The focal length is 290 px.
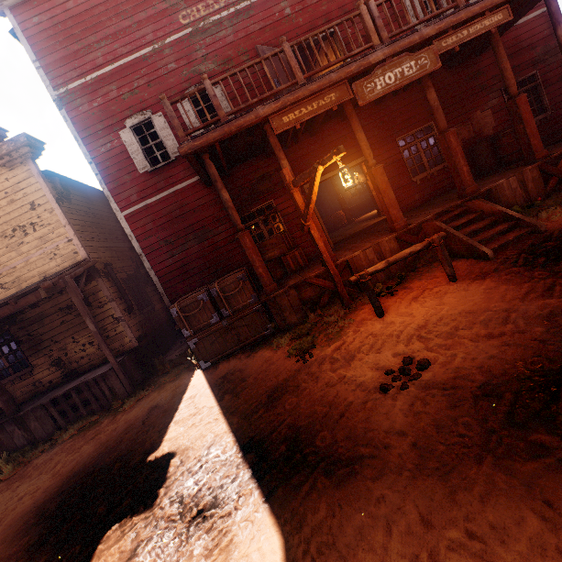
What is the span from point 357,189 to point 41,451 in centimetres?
2045

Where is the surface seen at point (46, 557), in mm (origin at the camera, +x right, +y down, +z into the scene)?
(-2768, 3257, 3431)

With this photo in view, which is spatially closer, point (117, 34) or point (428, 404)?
point (428, 404)

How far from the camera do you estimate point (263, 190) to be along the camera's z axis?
970 cm

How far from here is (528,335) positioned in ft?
10.7

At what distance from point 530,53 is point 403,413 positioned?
13.5 metres

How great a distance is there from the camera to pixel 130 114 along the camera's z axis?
29.8ft

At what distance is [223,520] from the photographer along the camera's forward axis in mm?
2793

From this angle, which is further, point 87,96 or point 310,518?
point 87,96

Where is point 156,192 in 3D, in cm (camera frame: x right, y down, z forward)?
(-404, -285, 941)

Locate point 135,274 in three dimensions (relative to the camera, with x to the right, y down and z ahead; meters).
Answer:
(-6.04, -0.28, 12.06)

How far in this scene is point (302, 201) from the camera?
630cm

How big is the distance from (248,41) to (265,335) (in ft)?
29.7

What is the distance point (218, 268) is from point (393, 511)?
27.8 feet

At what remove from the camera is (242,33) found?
9121 mm

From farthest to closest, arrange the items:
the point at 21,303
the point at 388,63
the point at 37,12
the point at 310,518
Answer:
the point at 37,12
the point at 21,303
the point at 388,63
the point at 310,518

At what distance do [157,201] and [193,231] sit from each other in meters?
1.49

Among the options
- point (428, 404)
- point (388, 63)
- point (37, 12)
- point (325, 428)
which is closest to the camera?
point (428, 404)

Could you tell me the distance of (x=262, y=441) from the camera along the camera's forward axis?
143 inches

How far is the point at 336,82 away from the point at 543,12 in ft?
31.1

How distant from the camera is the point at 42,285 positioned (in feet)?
23.2

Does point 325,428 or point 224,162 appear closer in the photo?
point 325,428

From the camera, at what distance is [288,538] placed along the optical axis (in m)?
2.33
